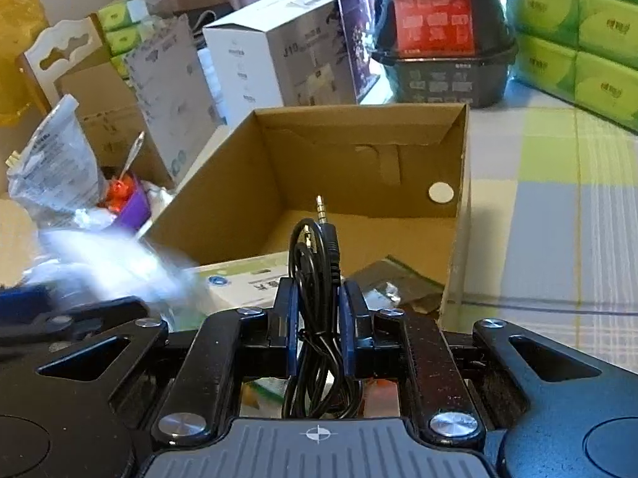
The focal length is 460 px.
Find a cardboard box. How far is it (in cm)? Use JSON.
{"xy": [279, 52], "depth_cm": 52.5}
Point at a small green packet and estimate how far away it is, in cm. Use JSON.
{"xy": [540, 8], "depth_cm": 55.3}
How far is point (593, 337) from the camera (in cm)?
30.4
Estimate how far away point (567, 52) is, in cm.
54.2
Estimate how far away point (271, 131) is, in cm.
46.0
